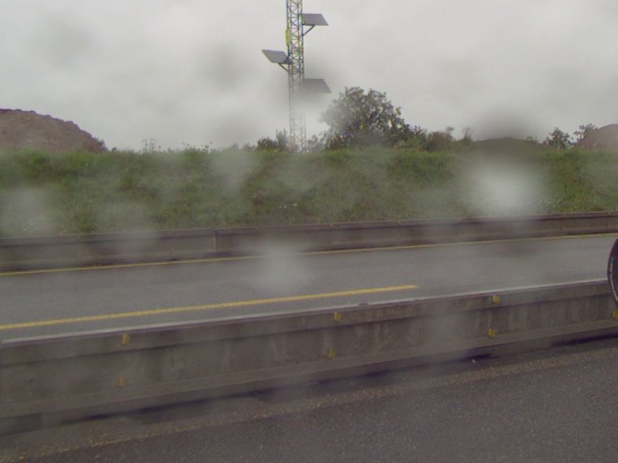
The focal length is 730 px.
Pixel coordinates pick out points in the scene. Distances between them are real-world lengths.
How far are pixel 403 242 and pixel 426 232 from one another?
24.1 inches

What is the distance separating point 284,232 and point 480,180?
13.3 m

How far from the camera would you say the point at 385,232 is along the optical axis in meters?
14.4

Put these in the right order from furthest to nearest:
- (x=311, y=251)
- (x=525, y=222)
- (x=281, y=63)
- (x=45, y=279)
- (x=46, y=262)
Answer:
1. (x=281, y=63)
2. (x=311, y=251)
3. (x=46, y=262)
4. (x=45, y=279)
5. (x=525, y=222)

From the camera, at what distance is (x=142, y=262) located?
11.9 metres

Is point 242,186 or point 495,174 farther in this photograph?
point 495,174

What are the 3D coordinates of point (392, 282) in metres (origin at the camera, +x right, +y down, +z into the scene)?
(1.08, 0.62, 9.53)

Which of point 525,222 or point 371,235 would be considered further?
point 371,235

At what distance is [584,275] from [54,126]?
30290 mm

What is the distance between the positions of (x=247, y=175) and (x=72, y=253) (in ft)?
33.9

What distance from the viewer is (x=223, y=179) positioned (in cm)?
2093

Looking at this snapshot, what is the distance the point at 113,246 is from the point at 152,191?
7.81 metres

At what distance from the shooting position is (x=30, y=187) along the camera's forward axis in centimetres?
1861

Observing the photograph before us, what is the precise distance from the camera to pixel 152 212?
18719 mm

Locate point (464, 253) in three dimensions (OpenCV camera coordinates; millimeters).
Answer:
(1024, 139, 4829)

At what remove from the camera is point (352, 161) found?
23871 millimetres

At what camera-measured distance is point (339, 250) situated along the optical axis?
518 inches

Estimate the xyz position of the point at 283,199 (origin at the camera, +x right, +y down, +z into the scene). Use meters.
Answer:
(-0.70, -0.86, 20.52)

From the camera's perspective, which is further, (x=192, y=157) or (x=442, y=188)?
(x=442, y=188)

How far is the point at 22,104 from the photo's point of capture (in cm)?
3222

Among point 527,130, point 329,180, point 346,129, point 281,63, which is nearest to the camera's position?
point 329,180

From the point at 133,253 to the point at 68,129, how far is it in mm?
22480

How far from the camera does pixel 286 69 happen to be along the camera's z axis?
35.6 m
